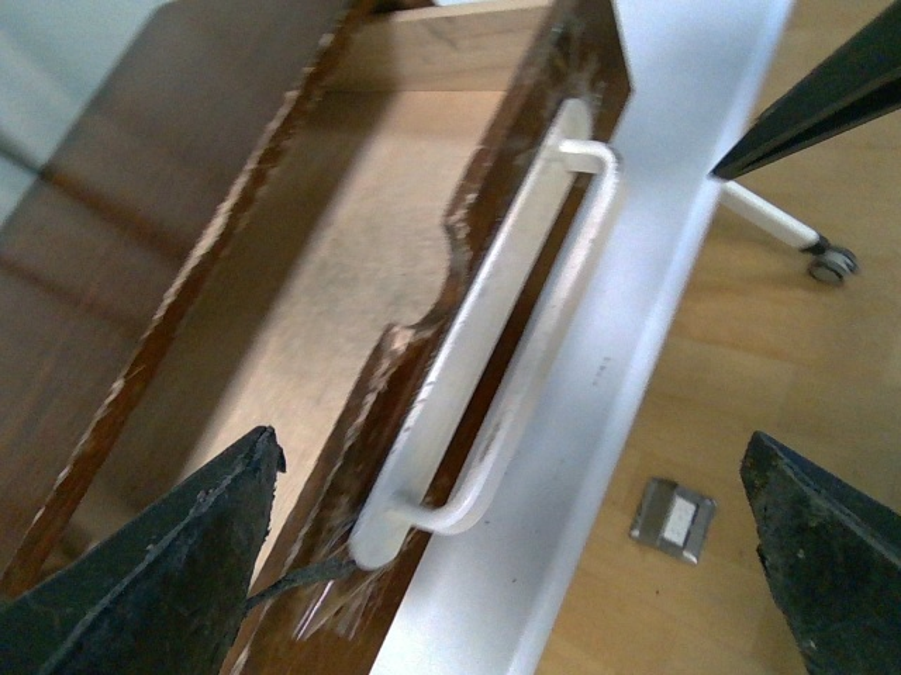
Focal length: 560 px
- Along the tool's pointing axis, how far past the tip is the drawer at (x=361, y=217)?
a) 0.164 meters
b) 0.113 meters
c) 0.237 meters
- c
- Are my finger tips less than 0.2 meters off from the handle at (x=392, y=509)?
a) Yes
b) No
- a
- Give me the side offset to the drawer at (x=361, y=217), measured from the fingertips.
a) 0.061 meters right
b) 0.061 meters left
- b
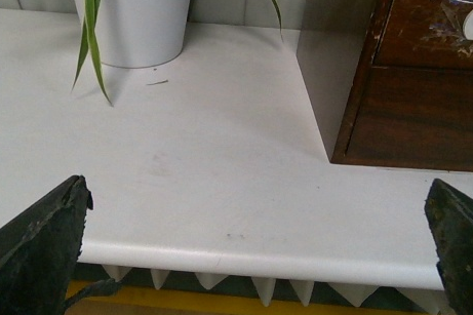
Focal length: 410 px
- Along the tool's pointing axis, how far past the tip is the drawer at (x=431, y=6)?
a) 0.240 meters
b) 0.132 meters
c) 0.797 meters
d) 0.437 meters
- a
- Give me the side offset to the drawer at (x=431, y=6), measured from the fingertips.
a) 0.160 meters right
b) 0.160 meters left
- a
